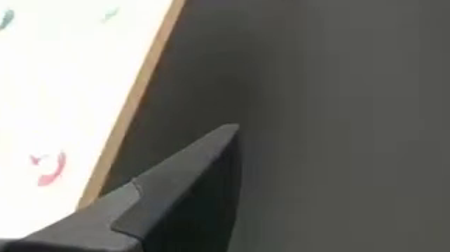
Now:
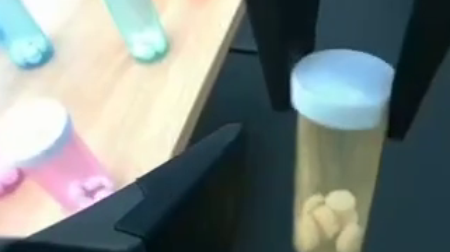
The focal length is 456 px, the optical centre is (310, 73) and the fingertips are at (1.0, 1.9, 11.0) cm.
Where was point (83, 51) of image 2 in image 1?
[40, 13]
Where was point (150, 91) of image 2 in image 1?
[103, 50]
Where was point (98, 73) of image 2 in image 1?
[54, 36]
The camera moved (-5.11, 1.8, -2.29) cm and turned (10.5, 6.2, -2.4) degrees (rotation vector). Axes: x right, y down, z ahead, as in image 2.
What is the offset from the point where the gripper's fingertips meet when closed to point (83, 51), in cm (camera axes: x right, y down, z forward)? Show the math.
Match in image 1: (40, 13)
Lens distortion: small
Corrected for the turn = (40, 13) rotated by (-10.5, -6.2, 2.4) degrees = (-27, 83)
Parallax in x = -27 - 83 = -110 px
Pixels from centre = -27 - 310 = -337 px
Depth = (focal length * move right - pixels from centre * move ahead) / parallax = (456 * (-5.11) - (-337) * (-2.29)) / (-110) = (-2330.16 - 771.73) / (-110) = -3101.89 / (-110) = 28.2 cm
Right of the camera ~ -14.2 cm
Down from the camera ~ -1.4 cm
From the fingertips = (right, down, depth) - fingertips = (-14.2, -1.4, 28.2) - (1.0, 1.9, 11.0) = (-15.2, -3.3, 17.2) cm
Is that point where the fingertips would close? no
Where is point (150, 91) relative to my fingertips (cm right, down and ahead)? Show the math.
Match in image 1: (103, 50)
Lens distortion: small
Corrected for the turn = (103, 50) rotated by (-10.5, -6.2, 2.4) degrees = (38, 125)
Parallax in x = 38 - 150 = -112 px
Pixels from centre = 38 - 310 = -272 px
Depth = (focal length * move right - pixels from centre * move ahead) / parallax = (456 * (-5.11) - (-272) * (-2.29)) / (-112) = (-2330.16 - 622.88) / (-112) = -2953.04 / (-112) = 26.4 cm
Right of the camera = (x - centre x) * depth / focal length = (150 - 310) * 26.4 / 456 = -9.3 cm
Down from the camera = (y - centre y) * depth / focal length = (91 - 73) * 26.4 / 456 = 1.0 cm
From the fingertips = (right, down, depth) - fingertips = (-9.3, 1.0, 26.4) - (1.0, 1.9, 11.0) = (-10.3, -0.9, 15.4) cm
Is that point where the fingertips would close? no
